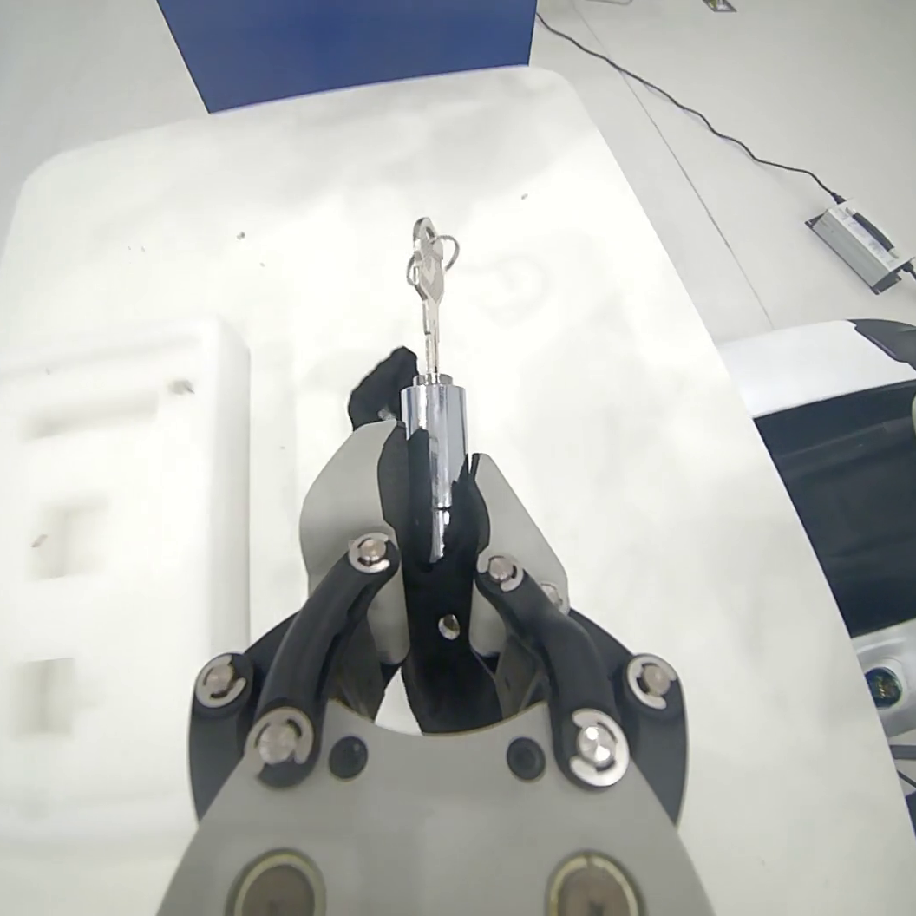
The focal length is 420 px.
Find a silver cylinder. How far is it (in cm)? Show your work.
Position in the image: (435, 408)
Opposite edges: (432, 383), (440, 558)
Apparent size = √((440 - 432)² + (558 - 383)²) = 175 px
Physical size ≈ 4.8 cm
Depth = focal length · physical size / apparent size = 420 · 4.8 / 175 = 11.5 cm
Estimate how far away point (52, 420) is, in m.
0.272
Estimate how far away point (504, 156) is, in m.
0.390
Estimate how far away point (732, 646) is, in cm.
24.3
